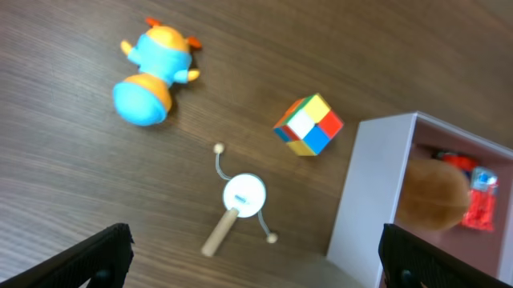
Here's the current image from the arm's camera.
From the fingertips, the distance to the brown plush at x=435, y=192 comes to 11.4 inches.
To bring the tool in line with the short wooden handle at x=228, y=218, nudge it left.
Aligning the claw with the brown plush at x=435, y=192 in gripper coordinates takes 8.1 inches to the right and 4.3 inches down.
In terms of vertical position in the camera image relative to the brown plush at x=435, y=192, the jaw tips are further down.
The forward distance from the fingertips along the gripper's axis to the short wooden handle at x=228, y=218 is 6.2 inches.
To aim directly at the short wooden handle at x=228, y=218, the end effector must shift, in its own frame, down.
